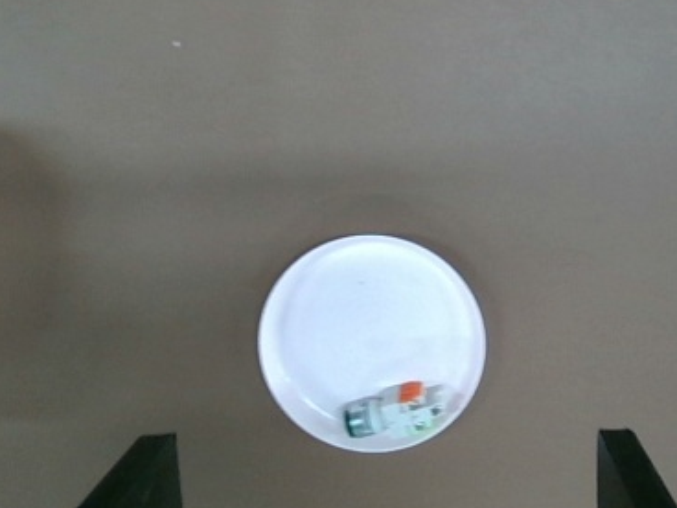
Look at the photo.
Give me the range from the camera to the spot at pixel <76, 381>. approximately 658 mm
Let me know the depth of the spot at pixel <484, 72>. approximately 552 mm
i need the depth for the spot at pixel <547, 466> approximately 611 mm
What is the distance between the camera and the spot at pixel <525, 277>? approximately 581 mm
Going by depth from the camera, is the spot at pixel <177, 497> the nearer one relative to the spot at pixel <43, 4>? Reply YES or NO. YES
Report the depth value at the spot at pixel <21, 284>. approximately 647 mm
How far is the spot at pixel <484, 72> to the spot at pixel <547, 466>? approximately 339 mm
